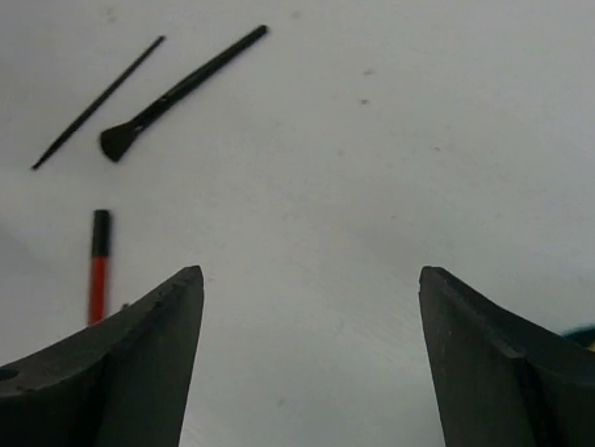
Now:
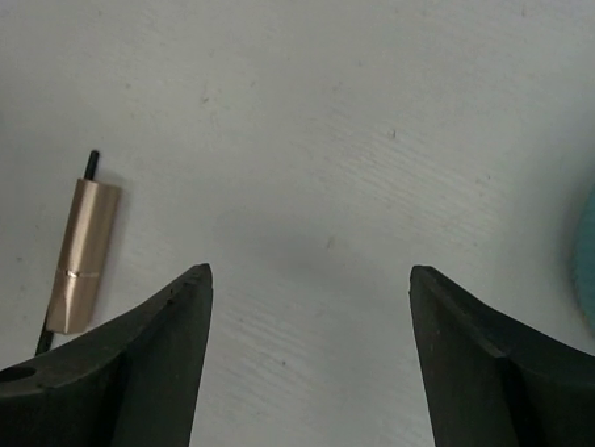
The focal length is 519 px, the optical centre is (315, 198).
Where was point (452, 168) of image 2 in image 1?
[382, 359]
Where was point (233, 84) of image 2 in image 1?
[232, 272]
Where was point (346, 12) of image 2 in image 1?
[320, 231]
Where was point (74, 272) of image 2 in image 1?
hidden
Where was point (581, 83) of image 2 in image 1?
hidden
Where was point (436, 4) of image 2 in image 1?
[385, 232]
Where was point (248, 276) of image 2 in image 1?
[216, 421]
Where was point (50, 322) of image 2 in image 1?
hidden
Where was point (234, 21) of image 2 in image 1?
[242, 228]
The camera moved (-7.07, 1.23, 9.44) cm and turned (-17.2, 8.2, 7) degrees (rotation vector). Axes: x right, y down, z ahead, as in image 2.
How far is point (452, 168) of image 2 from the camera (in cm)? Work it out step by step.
Match in image 1: (382, 359)
Lens distortion: small
With the camera's turn undone = (382, 359) rotated by (17.2, -8.2, -7) degrees = (315, 193)
Disparity in x = 315 - 452 = -137 px
Pixels from centre = 315 - 315 = 0 px
Depth = (focal length · move right - pixels from centre · move ahead) / disparity = (519 · (-7.07) - 0 · 9.44) / (-137) = (-3669.33 - 0) / (-137) = -3669.33 / (-137) = 26.8 cm
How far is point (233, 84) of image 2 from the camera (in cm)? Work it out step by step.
Match in image 1: (232, 272)
Lens distortion: small
With the camera's turn undone = (232, 272) rotated by (17.2, -8.2, -7) degrees = (154, 130)
Disparity in x = 154 - 233 = -79 px
Pixels from centre = 154 - 315 = -161 px
Depth = (focal length · move right - pixels from centre · move ahead) / disparity = (519 · (-7.07) - (-161) · 9.44) / (-79) = (-3669.33 - (-1519.84)) / (-79) = -2149.49 / (-79) = 27.2 cm
